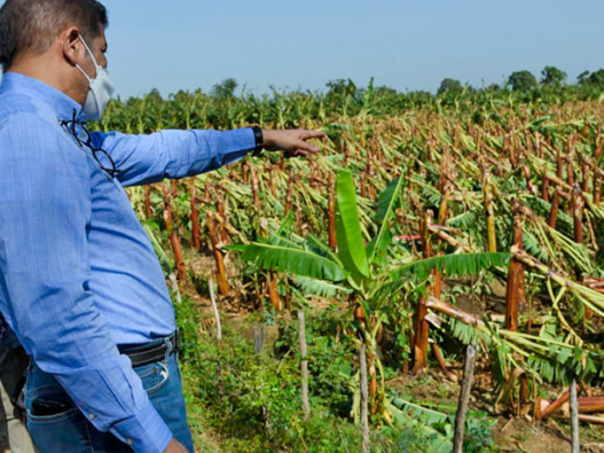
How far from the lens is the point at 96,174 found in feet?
4.81

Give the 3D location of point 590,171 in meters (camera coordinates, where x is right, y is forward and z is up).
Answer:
(3.75, 8.33, 0.71)

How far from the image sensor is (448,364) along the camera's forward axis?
443 cm

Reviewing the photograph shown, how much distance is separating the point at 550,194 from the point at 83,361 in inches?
280

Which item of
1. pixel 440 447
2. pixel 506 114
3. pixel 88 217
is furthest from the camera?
pixel 506 114

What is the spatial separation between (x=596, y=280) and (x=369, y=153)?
21.3ft

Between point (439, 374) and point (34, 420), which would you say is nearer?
point (34, 420)

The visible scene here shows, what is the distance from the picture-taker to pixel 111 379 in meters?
1.37

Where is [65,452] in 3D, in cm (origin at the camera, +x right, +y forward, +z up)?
(-58, 162, -55)

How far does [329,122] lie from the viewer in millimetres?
15963

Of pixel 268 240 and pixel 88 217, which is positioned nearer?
pixel 88 217

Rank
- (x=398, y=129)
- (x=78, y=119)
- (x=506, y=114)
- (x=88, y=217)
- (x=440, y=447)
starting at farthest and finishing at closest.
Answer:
(x=506, y=114), (x=398, y=129), (x=440, y=447), (x=78, y=119), (x=88, y=217)

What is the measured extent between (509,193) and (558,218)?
1.98 feet

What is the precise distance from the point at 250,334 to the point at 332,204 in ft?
5.15

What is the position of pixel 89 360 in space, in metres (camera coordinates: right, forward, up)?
(-0.43, 1.34, -0.27)

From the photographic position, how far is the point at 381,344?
15.5ft

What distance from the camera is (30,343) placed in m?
1.35

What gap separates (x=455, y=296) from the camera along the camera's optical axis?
5.13m

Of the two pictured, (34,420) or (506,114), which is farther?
(506,114)

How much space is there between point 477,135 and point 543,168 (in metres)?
4.88

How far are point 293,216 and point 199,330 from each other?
7.90 feet

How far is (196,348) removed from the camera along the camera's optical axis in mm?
4762

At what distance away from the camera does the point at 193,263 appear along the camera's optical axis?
7290 mm
